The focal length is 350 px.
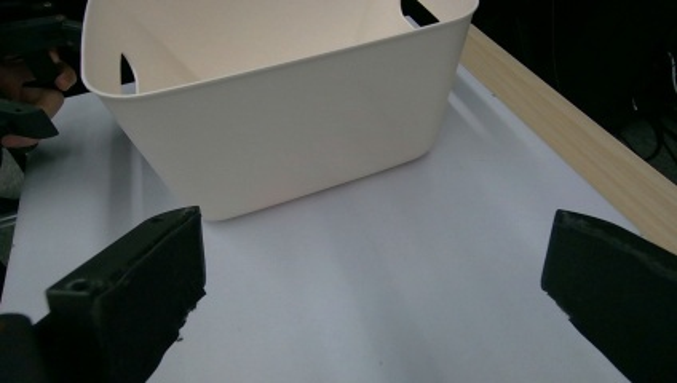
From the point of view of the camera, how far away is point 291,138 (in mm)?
249

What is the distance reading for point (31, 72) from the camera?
11.63 inches

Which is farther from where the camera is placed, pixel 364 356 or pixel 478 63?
pixel 478 63

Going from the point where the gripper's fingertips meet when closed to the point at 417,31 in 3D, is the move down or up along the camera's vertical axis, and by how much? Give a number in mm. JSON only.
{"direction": "up", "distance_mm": 109}

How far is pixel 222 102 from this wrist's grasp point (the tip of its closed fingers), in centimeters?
13.5

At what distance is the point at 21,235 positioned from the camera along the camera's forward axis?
0.31 metres

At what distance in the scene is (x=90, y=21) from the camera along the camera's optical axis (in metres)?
0.23

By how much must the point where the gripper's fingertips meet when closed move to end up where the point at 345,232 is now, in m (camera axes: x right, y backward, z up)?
(-0.002, -0.186, -0.026)

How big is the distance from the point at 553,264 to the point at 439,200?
0.24 m

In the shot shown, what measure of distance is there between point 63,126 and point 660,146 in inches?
65.70

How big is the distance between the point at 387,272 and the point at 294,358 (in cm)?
9.4

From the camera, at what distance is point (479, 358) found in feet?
0.77

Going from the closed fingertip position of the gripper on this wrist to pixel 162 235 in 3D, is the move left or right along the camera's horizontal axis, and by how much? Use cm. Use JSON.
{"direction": "left", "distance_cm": 4.6}

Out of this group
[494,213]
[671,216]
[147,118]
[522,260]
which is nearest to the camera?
[147,118]

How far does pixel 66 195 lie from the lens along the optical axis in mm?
333

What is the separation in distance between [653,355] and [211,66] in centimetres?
39.5

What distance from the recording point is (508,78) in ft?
1.49

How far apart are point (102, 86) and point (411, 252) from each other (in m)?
0.25

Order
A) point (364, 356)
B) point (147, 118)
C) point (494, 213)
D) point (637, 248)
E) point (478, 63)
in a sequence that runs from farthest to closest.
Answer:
1. point (478, 63)
2. point (494, 213)
3. point (364, 356)
4. point (147, 118)
5. point (637, 248)

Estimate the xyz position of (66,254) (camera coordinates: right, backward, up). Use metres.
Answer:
(-0.233, -0.295, -0.053)

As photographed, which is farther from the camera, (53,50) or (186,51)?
(186,51)

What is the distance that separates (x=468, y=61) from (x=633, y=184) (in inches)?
9.77

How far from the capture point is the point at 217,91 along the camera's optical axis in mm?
198

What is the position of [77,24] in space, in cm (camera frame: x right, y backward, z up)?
(-21.1, -27.9, 13.6)

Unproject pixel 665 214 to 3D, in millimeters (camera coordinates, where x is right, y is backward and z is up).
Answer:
(313, -328, -21)

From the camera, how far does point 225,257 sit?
0.29 m

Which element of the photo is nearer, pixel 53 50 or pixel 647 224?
pixel 53 50
